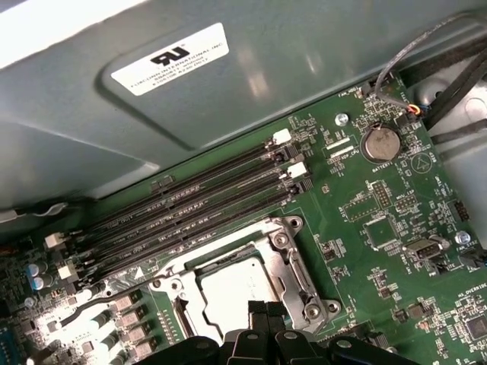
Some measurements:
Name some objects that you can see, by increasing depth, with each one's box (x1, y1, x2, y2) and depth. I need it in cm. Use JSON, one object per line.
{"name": "silver screw", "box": [336, 340, 352, 348], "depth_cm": 10.1}
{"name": "silver screw", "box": [306, 304, 320, 319], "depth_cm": 17.7}
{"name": "silver screw", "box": [454, 231, 471, 245], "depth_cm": 17.7}
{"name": "silver screw", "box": [275, 233, 288, 247], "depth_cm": 18.0}
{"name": "green motherboard", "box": [0, 83, 487, 364], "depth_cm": 18.2}
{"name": "silver screw", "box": [335, 113, 349, 127], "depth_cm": 18.3}
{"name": "silver cylindrical capacitor", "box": [91, 311, 110, 329], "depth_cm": 18.4}
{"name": "silver cylindrical capacitor", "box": [27, 261, 48, 278], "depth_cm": 18.5}
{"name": "silver cylindrical capacitor", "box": [101, 332, 119, 351], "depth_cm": 18.6}
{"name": "silver cylindrical capacitor", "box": [32, 274, 54, 290], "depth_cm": 18.7}
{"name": "black RAM slot", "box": [84, 161, 274, 248], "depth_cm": 18.7}
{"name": "black RAM slot", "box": [94, 175, 282, 264], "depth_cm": 18.9}
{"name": "black cable", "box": [424, 57, 487, 130], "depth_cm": 18.9}
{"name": "black RAM slot", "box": [86, 146, 269, 233], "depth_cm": 18.9}
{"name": "black cable", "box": [59, 275, 167, 329], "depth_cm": 19.1}
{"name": "black cable", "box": [431, 119, 487, 144], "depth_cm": 19.3}

